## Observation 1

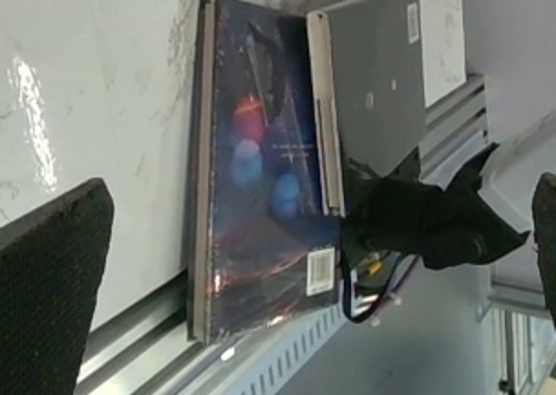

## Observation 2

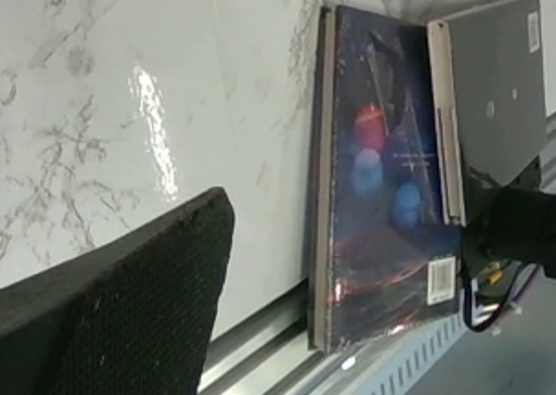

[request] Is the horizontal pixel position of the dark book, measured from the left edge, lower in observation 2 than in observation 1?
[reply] no
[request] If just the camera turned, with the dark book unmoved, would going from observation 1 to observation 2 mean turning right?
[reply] no
